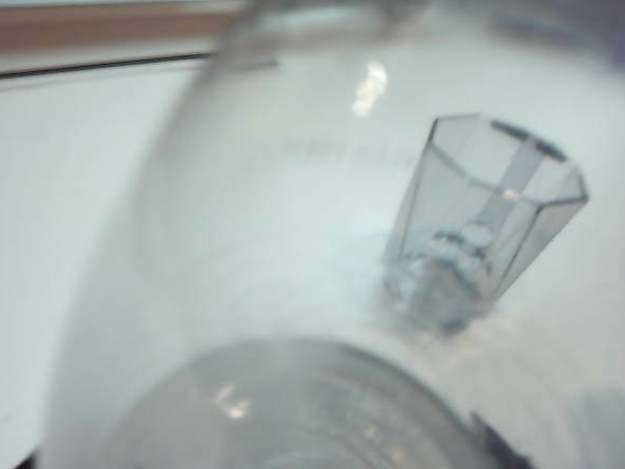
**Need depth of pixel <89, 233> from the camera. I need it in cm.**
28.8 cm

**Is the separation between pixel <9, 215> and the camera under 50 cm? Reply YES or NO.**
YES

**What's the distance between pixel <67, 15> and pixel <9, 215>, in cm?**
30.8 cm

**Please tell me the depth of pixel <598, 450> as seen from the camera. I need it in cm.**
24.2 cm

